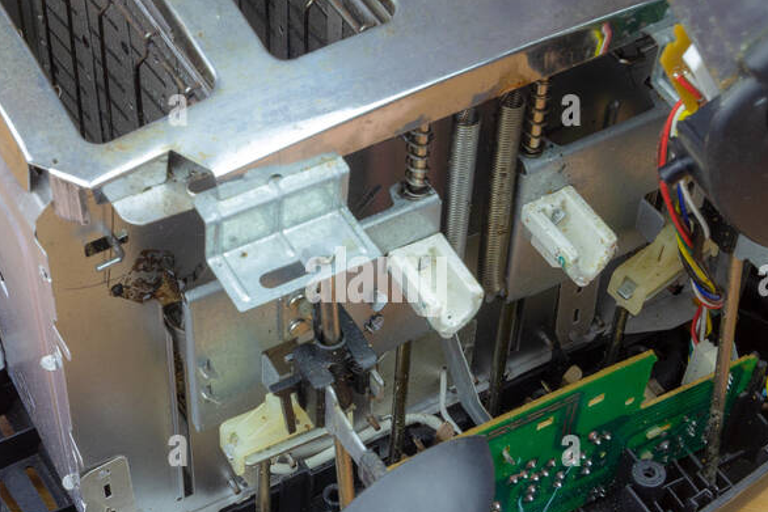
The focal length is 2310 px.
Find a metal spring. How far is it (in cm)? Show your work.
Location: (502, 191)
Edge pixels: (490, 293), (514, 91)
Apparent span = sqrt((514 - 490)^2 + (293 - 91)^2) = 203 px
Physical span: about 6.6 cm
Distance from the camera = focal length * physical span / apparent span = 2310 * 6.6 / 203 = 75.1 cm
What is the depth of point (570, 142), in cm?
74.8
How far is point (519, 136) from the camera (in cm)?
73.3
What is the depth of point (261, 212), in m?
0.67
